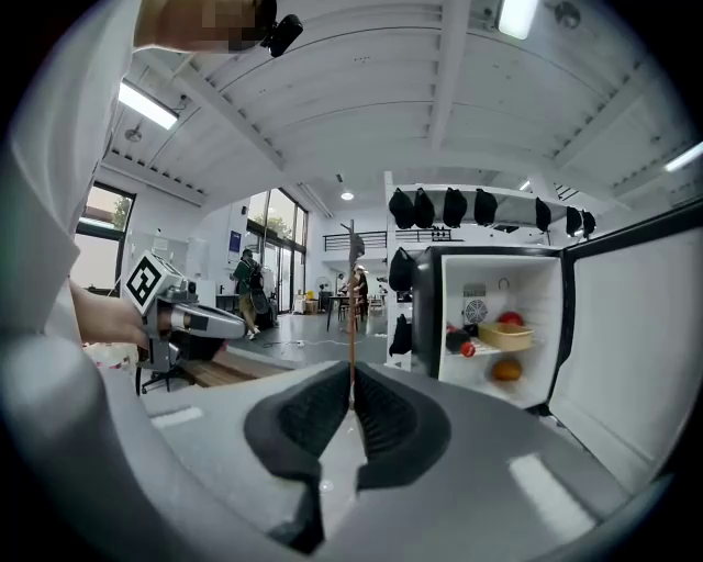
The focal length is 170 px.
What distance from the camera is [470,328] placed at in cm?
48.0

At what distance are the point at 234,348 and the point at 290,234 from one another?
180.54 inches

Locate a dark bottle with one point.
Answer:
(461, 343)

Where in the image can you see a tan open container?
(505, 335)

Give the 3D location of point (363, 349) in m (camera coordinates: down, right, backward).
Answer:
(1.082, 0.157, -2.432)

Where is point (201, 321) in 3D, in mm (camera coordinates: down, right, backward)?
(55, -197, -169)

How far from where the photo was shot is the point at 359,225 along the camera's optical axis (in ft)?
21.73

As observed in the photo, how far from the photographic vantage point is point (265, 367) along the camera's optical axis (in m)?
1.74

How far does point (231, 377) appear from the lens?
152.5 cm

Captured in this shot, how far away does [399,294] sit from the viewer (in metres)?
1.01

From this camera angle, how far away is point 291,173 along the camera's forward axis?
200.0 cm

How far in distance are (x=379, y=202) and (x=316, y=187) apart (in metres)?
2.47

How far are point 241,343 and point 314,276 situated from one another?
15.066ft

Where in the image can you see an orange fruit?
(505, 370)

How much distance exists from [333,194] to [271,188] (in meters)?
4.29

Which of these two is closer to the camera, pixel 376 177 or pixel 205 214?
pixel 205 214

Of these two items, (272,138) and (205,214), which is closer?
(272,138)

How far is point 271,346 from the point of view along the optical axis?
239.1 centimetres

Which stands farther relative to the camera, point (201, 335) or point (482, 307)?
point (482, 307)

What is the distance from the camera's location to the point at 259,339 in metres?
2.64
